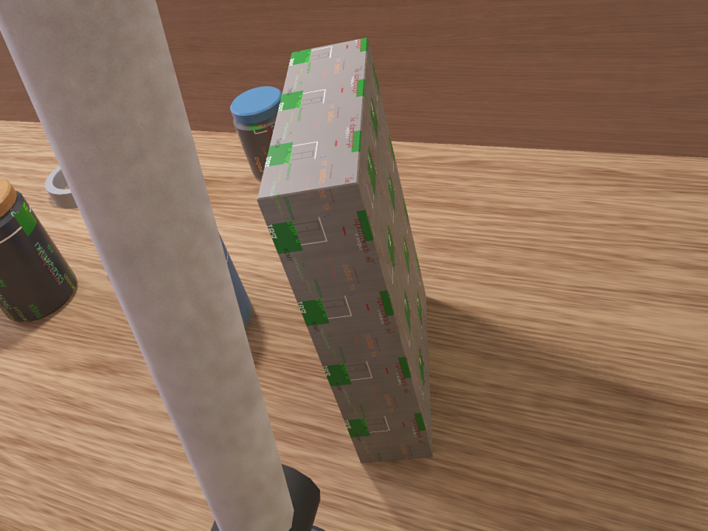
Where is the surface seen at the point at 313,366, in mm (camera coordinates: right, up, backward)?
(-36, -90, -638)

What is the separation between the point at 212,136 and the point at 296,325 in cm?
41.5

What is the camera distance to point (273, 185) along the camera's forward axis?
1.281 feet

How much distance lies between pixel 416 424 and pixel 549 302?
19.1cm

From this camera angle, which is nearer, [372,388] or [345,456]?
[372,388]

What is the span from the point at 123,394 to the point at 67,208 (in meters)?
0.371

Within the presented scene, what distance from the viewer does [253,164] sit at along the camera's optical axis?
2.834 feet

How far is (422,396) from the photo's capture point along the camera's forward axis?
1.749 ft

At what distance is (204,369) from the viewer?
286mm

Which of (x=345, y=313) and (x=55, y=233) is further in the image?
(x=55, y=233)

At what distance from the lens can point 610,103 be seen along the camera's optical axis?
190.7 centimetres

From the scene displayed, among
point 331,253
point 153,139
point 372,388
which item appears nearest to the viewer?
point 153,139

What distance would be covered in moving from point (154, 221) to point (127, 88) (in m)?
0.047

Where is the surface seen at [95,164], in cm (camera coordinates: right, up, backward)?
(-7.7, 3.0, -21.4)

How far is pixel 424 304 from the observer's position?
2.108 feet

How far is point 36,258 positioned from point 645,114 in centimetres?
158.0

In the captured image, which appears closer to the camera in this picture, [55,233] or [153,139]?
[153,139]

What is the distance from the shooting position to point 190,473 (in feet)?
1.911

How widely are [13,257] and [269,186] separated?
0.446 m

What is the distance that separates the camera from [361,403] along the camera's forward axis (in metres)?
0.502

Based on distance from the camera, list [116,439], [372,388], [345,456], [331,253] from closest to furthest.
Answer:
[331,253] < [372,388] < [345,456] < [116,439]

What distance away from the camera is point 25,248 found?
72.8 cm

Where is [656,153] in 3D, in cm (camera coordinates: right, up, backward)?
(72.1, 26.7, -171.0)
